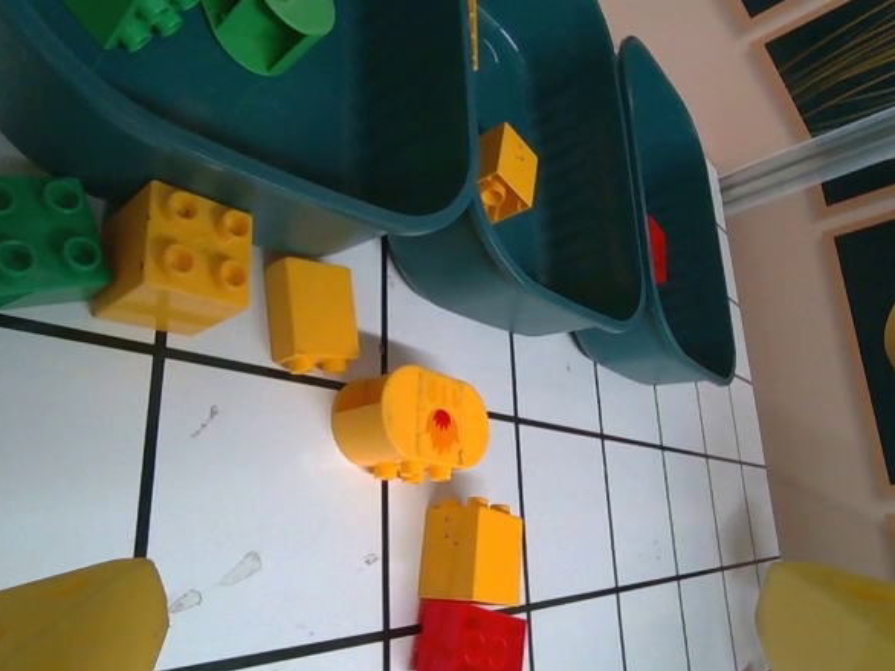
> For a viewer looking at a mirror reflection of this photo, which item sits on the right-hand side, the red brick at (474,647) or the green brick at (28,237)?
the green brick
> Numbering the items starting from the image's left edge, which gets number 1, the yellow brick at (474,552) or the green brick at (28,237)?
the green brick
